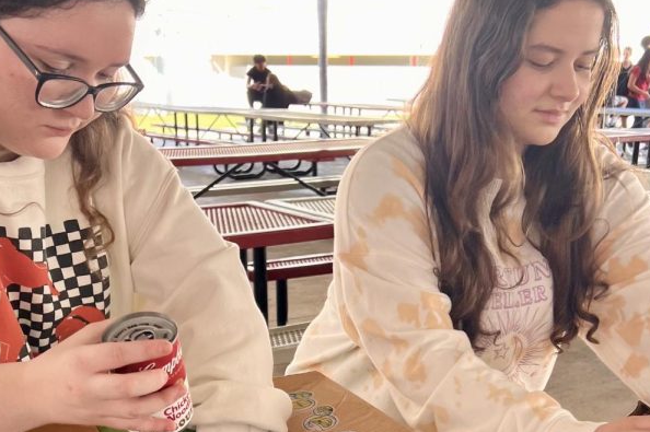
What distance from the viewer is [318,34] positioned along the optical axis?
13718 mm

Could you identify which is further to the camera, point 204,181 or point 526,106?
point 204,181

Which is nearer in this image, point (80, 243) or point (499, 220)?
point (80, 243)

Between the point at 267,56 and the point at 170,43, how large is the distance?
2.30 meters

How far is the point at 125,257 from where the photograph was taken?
1.05 m

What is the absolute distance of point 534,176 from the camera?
4.77 feet

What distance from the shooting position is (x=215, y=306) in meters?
1.01

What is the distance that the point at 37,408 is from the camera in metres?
0.69

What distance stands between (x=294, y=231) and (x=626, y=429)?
79.5 inches

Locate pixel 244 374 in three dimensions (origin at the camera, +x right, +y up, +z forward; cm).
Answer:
(-10, -19, 95)

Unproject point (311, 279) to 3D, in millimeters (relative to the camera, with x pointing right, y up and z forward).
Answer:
(-82, -378, 4679)

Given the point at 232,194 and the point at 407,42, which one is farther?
the point at 407,42

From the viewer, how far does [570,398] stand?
3025mm

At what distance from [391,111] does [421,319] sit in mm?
8032

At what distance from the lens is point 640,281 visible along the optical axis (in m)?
1.36

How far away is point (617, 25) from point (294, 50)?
13.7 m

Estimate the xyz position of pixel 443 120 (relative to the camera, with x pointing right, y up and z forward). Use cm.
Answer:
(21, 16, 137)

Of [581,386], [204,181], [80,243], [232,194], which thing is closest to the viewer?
[80,243]

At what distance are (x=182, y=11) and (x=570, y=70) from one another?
12.4 metres

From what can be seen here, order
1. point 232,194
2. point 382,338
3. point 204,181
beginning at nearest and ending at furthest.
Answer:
point 382,338, point 232,194, point 204,181

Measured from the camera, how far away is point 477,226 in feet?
4.37

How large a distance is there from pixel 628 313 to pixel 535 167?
31cm

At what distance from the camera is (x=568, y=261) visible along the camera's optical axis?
1390mm
